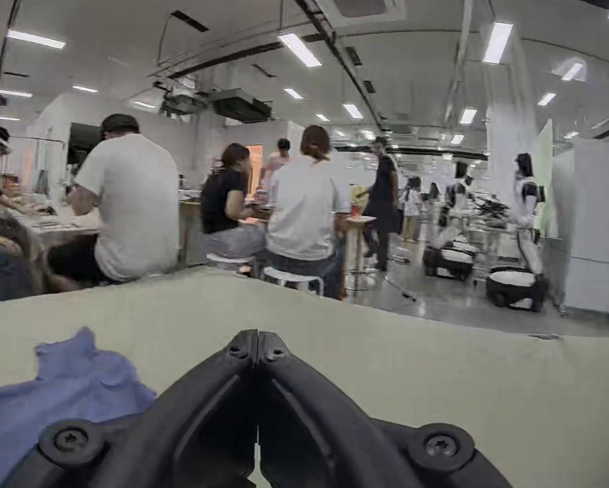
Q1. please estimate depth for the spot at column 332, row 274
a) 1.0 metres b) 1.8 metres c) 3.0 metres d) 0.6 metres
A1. b

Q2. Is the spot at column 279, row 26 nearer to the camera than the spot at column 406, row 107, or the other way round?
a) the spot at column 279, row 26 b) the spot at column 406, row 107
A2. a

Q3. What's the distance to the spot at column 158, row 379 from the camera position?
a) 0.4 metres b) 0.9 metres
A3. a

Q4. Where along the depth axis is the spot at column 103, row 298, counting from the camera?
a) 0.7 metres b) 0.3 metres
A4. a

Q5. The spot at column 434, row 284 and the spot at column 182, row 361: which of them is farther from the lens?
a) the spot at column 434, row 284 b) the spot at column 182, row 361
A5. a

